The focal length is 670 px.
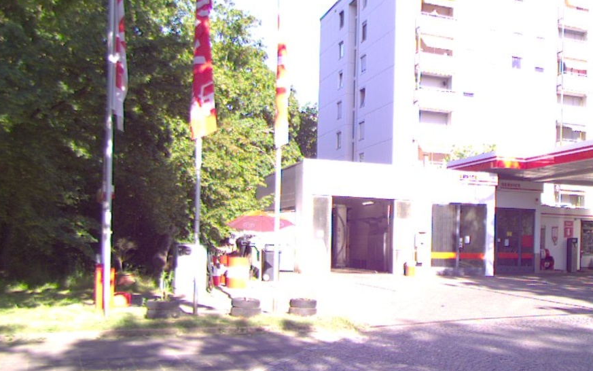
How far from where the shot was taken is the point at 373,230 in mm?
31041

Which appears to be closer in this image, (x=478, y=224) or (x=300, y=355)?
(x=300, y=355)

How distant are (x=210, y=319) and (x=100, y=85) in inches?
201

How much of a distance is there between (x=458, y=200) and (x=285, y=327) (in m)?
18.1

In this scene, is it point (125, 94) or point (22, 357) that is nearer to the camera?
point (22, 357)

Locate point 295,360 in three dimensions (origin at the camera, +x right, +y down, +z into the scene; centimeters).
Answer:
(0, 227, 898)

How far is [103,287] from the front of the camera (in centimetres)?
1205

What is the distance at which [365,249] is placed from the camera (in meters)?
31.9

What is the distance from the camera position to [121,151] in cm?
1879

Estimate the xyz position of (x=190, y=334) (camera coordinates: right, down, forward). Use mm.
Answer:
(-1655, 2296, 10898)

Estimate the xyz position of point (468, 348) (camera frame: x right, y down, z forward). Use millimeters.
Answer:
(2653, 2416, 9948)

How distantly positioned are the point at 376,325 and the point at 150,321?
4.07m

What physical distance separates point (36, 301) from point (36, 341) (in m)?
3.64

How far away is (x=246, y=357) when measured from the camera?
8.98 meters

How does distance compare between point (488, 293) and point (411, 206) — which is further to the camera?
point (411, 206)

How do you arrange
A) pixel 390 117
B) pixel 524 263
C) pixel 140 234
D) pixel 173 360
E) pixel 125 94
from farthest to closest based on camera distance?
pixel 390 117, pixel 524 263, pixel 140 234, pixel 125 94, pixel 173 360

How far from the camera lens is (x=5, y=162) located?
16451 mm

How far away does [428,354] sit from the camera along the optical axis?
947 cm

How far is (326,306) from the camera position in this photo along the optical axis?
47.2 feet

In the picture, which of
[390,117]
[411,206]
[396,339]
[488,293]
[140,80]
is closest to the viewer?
[396,339]

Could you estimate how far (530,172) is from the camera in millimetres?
32282

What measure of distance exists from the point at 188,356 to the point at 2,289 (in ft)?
32.6

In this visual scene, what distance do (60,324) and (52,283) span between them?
306 inches
